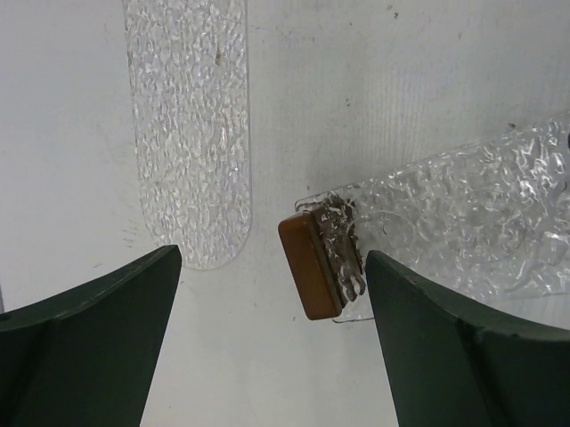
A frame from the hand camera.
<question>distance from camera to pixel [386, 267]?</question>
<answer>4.9 inches</answer>
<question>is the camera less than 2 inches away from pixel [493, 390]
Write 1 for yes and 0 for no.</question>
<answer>0</answer>
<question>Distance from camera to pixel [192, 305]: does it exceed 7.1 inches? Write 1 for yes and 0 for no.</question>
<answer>1</answer>
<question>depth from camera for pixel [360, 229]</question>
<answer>10.0 inches</answer>
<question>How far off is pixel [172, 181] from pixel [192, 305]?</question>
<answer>4.7 inches</answer>
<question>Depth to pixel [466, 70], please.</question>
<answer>8.2 inches</answer>
